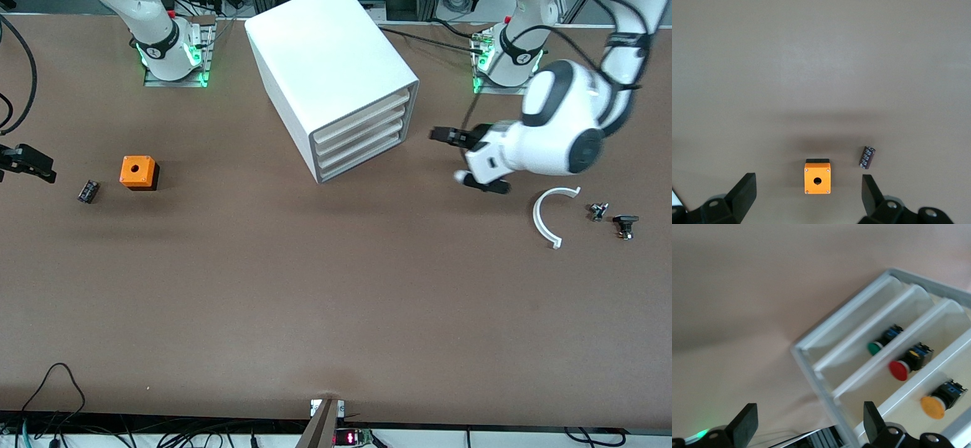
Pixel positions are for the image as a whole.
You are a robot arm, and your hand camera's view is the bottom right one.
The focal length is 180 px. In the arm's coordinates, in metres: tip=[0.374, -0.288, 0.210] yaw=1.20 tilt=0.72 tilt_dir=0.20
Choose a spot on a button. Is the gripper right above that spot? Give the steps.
Button: at (932, 407)
Going straight down, the gripper lands at: (761, 303)
Gap right in the picture ≈ 0.196 m
Gap up in the picture ≈ -0.123 m
Picture right, in the arm's axes = (cos(yaw), sin(yaw)) = (cos(1.20), sin(1.20)) = (0.362, 0.932)
Picture up, in the arm's axes = (-sin(yaw), cos(yaw)) = (-0.932, 0.362)
Move = gap right × picture right + gap up × picture up = 0.196 × (0.362, 0.932) + (-0.123) × (-0.932, 0.362) = (0.186, 0.138) m
New position = tip + move = (0.374, -0.288) + (0.186, 0.138) = (0.560, -0.150) m
Distance to move = √(0.186² + 0.138²) = 0.232 m
Lined up (within 0.02 m)? 0.232 ≥ 0.02, so no
